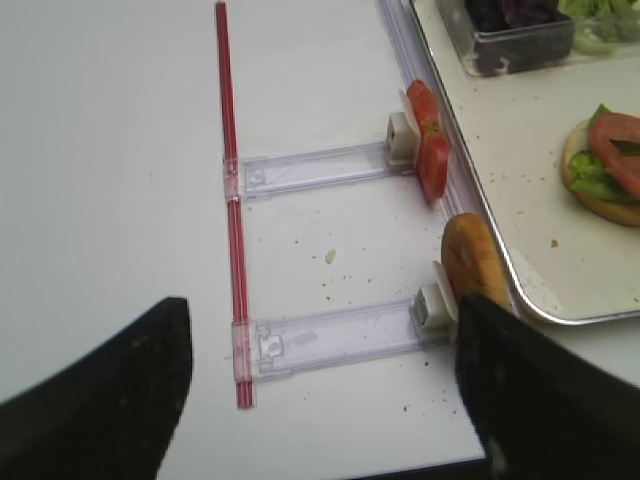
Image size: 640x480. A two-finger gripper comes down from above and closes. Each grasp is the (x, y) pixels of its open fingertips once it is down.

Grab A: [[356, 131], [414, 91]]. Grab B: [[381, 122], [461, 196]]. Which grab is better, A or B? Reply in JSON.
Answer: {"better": "B", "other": "slips"}

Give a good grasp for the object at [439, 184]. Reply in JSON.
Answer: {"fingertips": [[382, 156], [453, 141]]}

